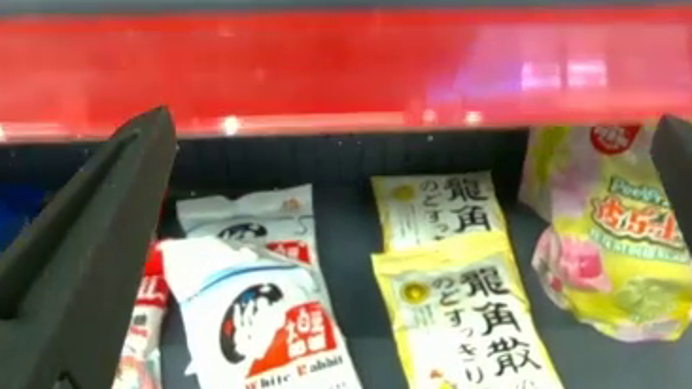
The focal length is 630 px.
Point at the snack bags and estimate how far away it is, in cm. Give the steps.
Location: (467, 320)
Opposite edges: (401, 358), (532, 323)
Apparent size = sqrt((532 - 401)^2 + (358 - 323)^2) = 136 px
True size ≈ 11.9 cm
Depth = focal length * true size / apparent size = 630 * 11.9 / 136 = 55.1 cm
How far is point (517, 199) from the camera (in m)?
0.657
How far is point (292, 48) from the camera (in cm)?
20.0
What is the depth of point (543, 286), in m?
0.595
